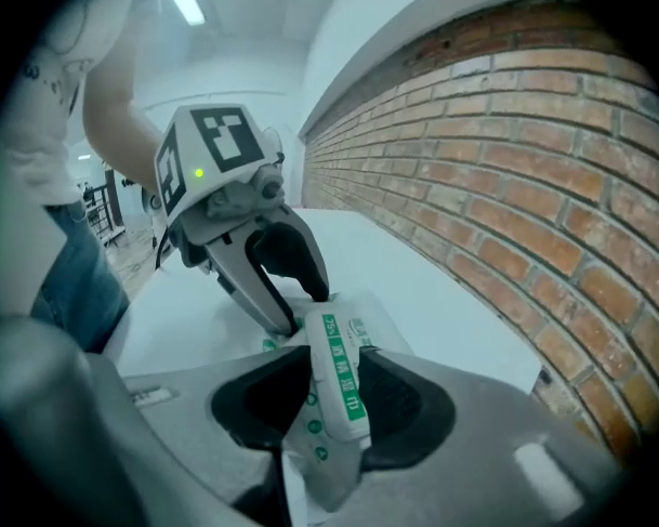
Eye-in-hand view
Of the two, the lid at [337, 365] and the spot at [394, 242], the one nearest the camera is the lid at [337, 365].
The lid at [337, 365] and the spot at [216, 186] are 15.3 cm apart.
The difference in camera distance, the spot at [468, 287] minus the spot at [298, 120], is -177.9 cm.
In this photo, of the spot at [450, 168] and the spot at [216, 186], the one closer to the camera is the spot at [216, 186].
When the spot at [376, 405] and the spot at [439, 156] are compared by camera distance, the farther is the spot at [439, 156].
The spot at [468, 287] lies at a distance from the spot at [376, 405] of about 34.0 cm.
